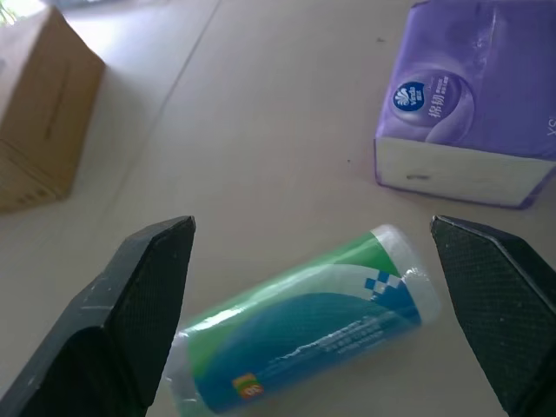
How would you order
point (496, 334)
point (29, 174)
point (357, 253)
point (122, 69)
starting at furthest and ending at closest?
point (122, 69)
point (29, 174)
point (357, 253)
point (496, 334)

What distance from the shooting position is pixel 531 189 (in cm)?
16.6

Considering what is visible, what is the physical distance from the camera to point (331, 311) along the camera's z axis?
0.153 meters

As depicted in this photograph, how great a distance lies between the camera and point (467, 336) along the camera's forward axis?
82 millimetres

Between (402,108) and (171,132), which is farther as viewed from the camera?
(171,132)

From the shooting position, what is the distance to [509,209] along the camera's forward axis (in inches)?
7.46

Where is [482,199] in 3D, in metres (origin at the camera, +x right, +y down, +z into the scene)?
(0.113, -0.006, 0.188)

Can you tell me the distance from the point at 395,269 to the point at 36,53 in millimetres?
368

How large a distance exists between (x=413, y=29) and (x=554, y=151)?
0.324ft

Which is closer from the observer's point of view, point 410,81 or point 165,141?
point 410,81

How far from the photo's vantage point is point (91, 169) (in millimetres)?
329

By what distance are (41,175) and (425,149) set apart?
30.8 centimetres

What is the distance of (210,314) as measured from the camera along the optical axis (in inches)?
7.09

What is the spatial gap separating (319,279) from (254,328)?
3.8 cm

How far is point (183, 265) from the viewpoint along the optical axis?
0.092 m

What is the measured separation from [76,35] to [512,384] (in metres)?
0.465

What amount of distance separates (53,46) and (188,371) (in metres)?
0.348

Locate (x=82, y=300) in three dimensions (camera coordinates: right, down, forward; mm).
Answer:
(-35, 16, 61)

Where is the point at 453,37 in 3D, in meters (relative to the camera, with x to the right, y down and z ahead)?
(0.092, -0.091, 0.179)

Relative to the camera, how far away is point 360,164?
23.4cm

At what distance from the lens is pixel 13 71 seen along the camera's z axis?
0.302 meters

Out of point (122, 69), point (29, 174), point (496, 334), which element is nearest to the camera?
point (496, 334)

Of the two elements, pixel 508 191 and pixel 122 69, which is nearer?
pixel 508 191
